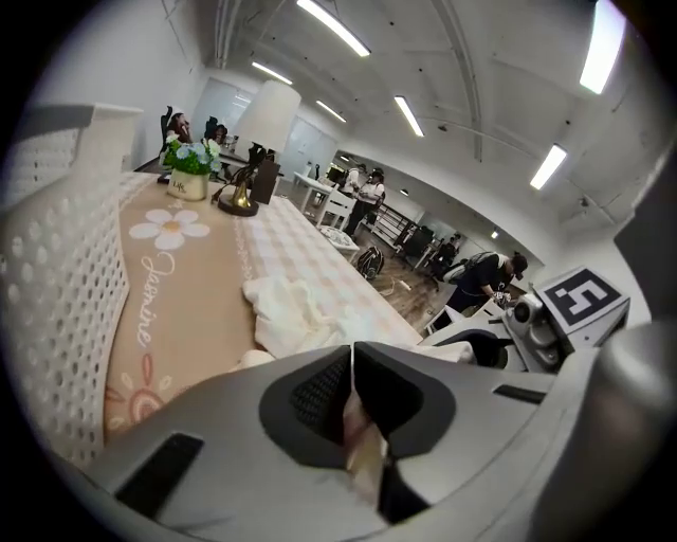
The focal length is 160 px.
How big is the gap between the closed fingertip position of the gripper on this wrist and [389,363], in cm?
3.6

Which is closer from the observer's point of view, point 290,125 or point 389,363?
point 389,363

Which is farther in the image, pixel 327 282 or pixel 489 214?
pixel 489 214

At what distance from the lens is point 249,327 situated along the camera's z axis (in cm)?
19.0

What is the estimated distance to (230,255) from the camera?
0.895ft

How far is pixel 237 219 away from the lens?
1.266 ft

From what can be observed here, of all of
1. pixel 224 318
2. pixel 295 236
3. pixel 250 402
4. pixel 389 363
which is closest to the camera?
pixel 250 402

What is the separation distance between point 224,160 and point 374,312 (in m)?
1.794

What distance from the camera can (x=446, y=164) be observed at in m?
3.191

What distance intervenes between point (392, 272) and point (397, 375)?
2.816 metres

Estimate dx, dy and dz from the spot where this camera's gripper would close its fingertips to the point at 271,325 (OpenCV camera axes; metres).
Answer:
(-0.103, 0.021, 0.071)

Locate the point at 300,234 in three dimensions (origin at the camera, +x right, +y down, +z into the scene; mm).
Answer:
(-152, -102, 503)

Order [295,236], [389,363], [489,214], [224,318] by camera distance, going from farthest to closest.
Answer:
[489,214]
[295,236]
[224,318]
[389,363]

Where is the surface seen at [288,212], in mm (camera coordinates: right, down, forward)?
(-246, -222, 619)

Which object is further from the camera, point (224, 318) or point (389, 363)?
point (224, 318)

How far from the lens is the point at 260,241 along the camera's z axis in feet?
1.190

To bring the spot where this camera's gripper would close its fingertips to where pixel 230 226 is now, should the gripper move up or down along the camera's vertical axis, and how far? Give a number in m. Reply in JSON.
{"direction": "up", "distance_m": 0.154}

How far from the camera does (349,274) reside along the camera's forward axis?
0.437 meters

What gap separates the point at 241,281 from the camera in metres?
0.243

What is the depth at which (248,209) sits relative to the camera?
0.423 m

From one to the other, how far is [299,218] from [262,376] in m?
0.628

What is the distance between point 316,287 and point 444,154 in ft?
15.478

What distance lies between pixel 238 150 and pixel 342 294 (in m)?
1.977

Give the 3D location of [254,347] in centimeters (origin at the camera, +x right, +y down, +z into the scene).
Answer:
(-11.8, 10.4, 17.2)

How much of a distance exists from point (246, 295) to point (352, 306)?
8.05 inches

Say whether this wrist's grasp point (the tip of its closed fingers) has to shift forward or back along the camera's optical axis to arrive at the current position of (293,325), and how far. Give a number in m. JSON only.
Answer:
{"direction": "forward", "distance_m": 0.088}

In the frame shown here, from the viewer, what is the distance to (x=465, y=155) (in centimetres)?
289.0
